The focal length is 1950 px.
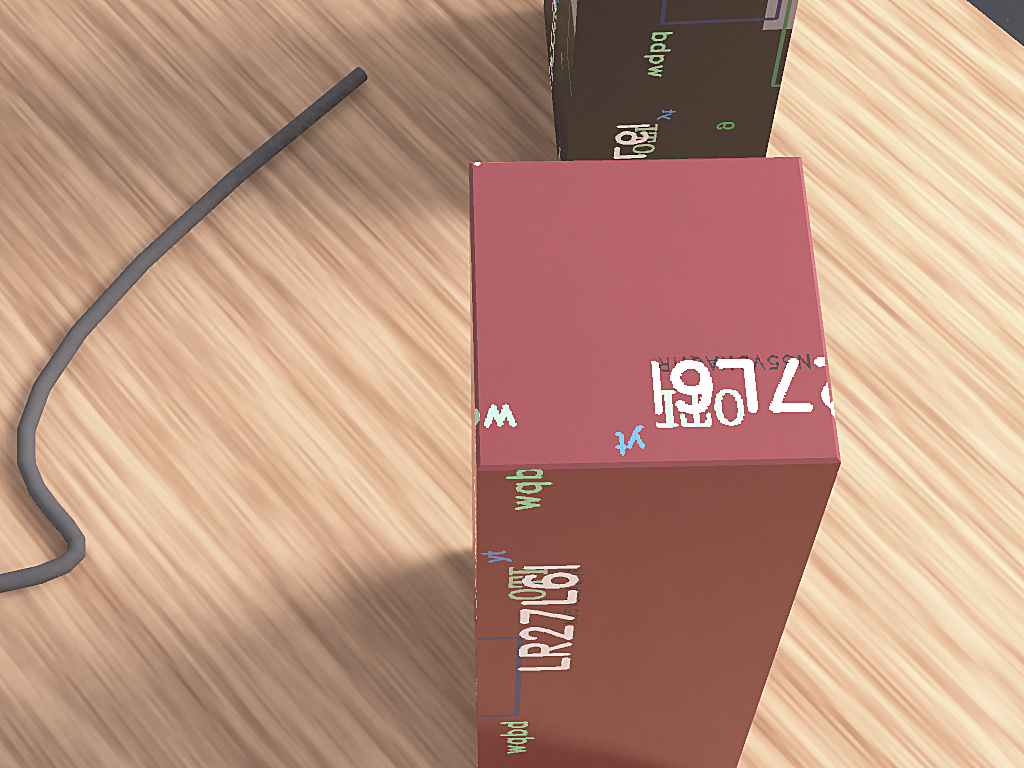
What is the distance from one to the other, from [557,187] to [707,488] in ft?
0.235

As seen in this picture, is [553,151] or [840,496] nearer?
[840,496]

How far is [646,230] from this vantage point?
401 millimetres

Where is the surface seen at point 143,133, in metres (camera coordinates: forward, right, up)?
(0.648, -0.122, 0.083)

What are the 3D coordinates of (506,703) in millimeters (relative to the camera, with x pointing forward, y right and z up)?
(482, -1, -79)

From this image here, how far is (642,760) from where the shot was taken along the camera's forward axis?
522 millimetres

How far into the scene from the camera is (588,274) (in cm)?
39.6

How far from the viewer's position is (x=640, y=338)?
0.388 metres

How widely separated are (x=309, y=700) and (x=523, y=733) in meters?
0.077

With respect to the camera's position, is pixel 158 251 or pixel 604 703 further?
pixel 158 251

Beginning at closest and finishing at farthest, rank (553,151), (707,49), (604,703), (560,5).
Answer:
(604,703), (707,49), (560,5), (553,151)

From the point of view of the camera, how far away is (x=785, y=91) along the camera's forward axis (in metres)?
0.660

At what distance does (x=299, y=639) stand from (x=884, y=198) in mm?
240

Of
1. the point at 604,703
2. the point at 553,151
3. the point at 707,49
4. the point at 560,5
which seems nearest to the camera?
the point at 604,703

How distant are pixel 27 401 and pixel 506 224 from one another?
242 mm

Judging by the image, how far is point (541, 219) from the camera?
402 millimetres

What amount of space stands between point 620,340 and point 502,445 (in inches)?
1.31

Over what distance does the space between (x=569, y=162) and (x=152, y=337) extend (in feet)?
0.776

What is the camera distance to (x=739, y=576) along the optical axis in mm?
420

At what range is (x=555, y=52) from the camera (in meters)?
0.631

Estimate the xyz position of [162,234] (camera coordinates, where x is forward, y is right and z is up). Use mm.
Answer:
(622, -111, 48)

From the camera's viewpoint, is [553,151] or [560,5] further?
[553,151]

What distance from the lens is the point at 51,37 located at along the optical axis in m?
0.668
